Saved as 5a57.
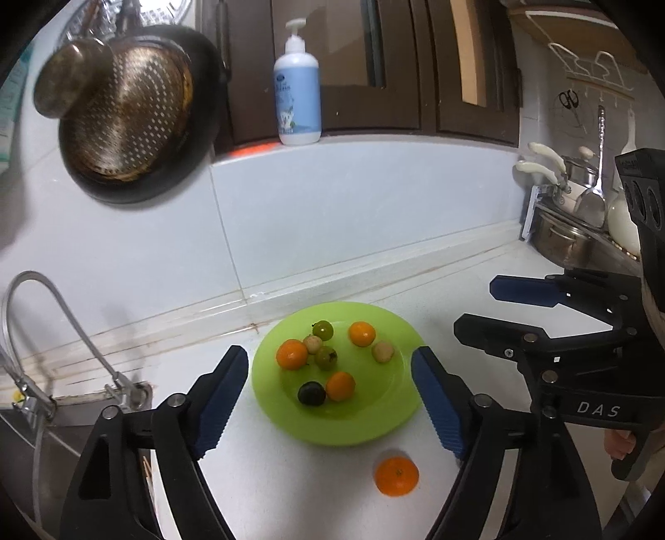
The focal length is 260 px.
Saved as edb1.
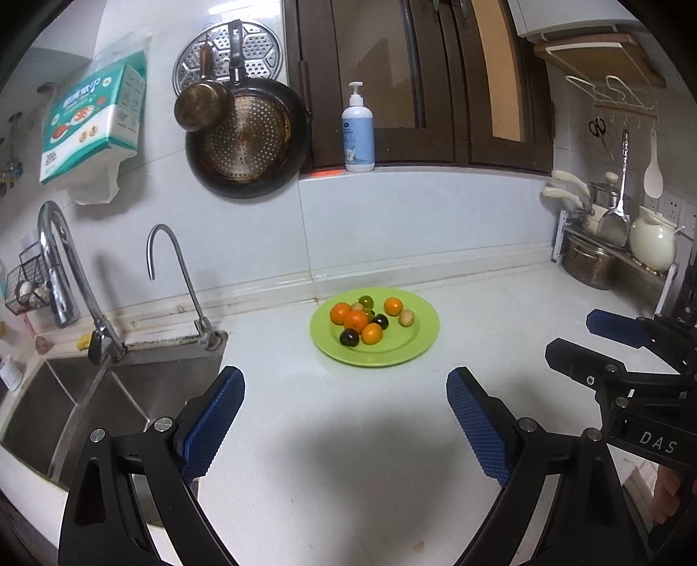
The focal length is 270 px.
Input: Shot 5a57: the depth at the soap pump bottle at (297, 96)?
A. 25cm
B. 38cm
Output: A
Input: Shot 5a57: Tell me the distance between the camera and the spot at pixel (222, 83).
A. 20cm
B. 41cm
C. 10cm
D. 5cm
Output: A
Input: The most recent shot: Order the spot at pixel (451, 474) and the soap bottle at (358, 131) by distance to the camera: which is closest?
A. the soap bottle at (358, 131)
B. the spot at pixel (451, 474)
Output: B
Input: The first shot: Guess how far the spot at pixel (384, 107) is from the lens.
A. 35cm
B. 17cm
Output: A
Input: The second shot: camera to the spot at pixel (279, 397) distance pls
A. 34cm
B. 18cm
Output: A
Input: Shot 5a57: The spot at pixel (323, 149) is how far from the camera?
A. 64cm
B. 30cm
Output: B
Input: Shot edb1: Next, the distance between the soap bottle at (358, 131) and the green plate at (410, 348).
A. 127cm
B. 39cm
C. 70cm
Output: B
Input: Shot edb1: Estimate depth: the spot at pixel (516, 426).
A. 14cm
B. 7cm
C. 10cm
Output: B
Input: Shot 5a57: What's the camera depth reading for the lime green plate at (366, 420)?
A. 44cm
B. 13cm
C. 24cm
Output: C
